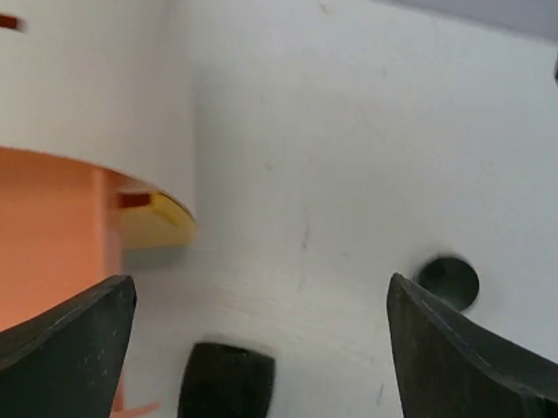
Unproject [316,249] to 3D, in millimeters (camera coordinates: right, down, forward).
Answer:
(30, 33, 428)

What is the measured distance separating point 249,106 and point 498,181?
21.7 cm

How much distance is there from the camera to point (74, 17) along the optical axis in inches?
9.39

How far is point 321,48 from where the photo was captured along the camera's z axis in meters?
0.474

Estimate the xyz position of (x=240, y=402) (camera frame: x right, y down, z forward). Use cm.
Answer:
(-2.8, 14.1, 38.2)

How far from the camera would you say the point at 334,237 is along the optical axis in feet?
1.411

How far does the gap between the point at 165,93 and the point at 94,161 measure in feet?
0.243

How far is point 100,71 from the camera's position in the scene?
0.241 m

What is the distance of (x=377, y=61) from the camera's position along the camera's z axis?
46.7 centimetres

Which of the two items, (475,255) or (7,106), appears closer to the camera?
(7,106)

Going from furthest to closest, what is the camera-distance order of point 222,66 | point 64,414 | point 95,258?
point 222,66 > point 95,258 > point 64,414

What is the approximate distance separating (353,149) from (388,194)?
48mm

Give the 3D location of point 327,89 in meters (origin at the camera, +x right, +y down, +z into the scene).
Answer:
(0.042, -0.103, 0.464)

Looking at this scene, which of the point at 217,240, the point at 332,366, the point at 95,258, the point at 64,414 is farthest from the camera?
the point at 217,240

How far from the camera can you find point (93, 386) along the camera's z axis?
0.386 ft

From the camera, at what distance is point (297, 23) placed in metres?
0.482

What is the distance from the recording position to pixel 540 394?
7.0 centimetres

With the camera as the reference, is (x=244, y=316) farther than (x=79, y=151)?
Yes

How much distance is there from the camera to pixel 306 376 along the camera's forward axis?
1.324 ft

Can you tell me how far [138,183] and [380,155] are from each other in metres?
0.247

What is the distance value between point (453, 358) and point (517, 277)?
354 millimetres

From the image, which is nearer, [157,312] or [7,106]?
[7,106]

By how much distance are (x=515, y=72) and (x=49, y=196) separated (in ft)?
1.260
